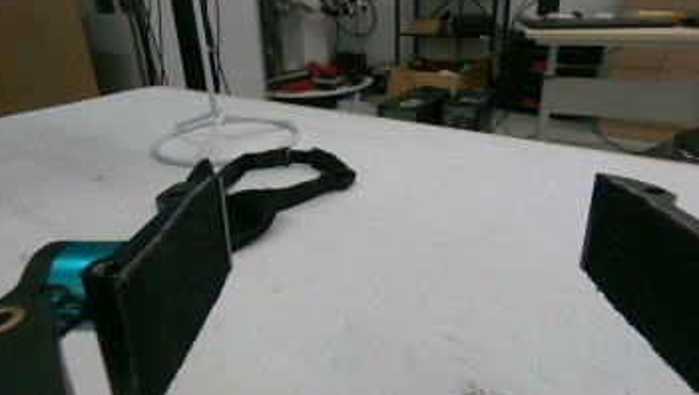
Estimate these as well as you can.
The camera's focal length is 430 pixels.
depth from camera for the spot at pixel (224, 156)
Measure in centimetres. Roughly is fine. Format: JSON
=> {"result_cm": 39}
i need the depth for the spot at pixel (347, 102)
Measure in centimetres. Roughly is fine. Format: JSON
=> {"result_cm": 295}
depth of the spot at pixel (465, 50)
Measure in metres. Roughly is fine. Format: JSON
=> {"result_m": 3.11}
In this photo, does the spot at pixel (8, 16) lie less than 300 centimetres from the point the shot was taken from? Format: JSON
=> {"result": true}
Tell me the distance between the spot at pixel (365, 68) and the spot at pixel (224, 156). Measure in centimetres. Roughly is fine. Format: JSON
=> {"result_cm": 321}
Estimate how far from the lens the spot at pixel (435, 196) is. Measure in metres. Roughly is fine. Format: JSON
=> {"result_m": 0.30}
